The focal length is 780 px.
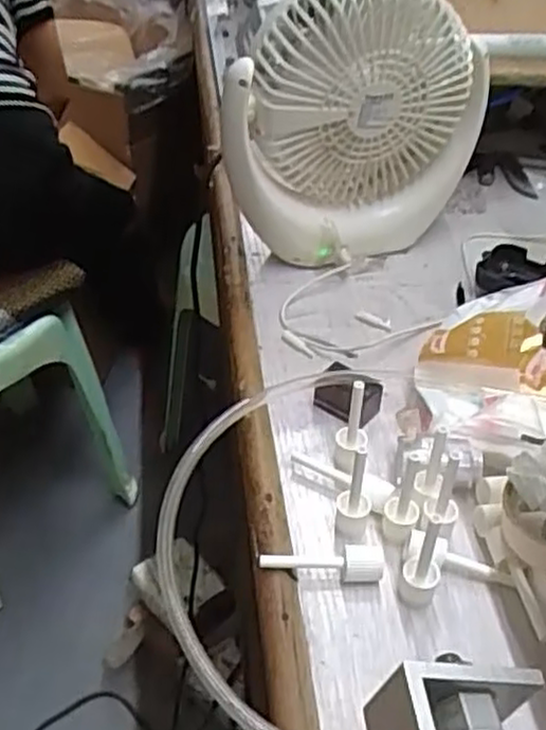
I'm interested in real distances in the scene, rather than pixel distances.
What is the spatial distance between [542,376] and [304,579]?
208 mm

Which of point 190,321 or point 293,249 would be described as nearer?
point 293,249

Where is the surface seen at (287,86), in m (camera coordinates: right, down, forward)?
(0.010, -0.193, 0.538)

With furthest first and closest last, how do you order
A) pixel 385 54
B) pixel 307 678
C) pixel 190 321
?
pixel 190 321 > pixel 385 54 > pixel 307 678

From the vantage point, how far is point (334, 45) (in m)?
0.53

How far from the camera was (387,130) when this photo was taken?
577 millimetres

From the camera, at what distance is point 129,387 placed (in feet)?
5.55

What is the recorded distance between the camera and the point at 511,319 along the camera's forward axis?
0.48 m

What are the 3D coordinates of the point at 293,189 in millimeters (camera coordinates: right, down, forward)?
(16, -136, 602)

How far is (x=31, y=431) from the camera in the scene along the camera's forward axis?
148.9 cm

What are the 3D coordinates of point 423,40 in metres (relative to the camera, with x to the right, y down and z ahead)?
(0.109, -0.234, 0.557)

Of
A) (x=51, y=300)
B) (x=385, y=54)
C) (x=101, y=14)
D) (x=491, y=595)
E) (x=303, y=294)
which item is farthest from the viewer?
(x=101, y=14)

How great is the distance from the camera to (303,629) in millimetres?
386

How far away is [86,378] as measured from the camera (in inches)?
47.05

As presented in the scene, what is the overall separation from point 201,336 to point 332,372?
727mm

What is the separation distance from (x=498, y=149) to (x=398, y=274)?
24.7 centimetres

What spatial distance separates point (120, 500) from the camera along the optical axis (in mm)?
1356

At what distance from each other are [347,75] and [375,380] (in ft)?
0.69

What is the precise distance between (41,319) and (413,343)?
611mm

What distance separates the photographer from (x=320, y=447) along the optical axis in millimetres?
497

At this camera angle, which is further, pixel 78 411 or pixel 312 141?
pixel 78 411

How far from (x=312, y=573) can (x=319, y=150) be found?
0.31 metres

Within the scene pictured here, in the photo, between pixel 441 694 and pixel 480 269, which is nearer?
pixel 441 694
